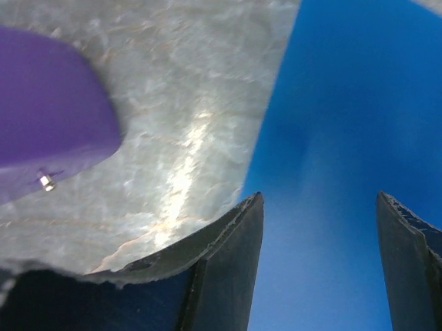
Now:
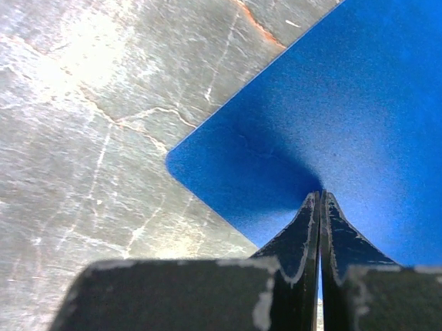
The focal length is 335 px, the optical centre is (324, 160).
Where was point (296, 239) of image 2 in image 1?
on the gripper
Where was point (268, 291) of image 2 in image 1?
on the gripper
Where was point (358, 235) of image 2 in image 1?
on the gripper
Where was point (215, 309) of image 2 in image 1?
on the gripper
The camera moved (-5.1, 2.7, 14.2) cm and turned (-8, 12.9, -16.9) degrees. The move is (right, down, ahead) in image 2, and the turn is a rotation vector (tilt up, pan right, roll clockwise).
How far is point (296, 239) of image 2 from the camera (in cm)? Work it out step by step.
Match in image 1: it moves with the camera, so can't triangulate
Depth ≈ 9.2 cm
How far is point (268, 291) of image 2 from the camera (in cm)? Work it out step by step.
Match in image 1: it moves with the camera, so can't triangulate
Depth ≈ 3.3 cm
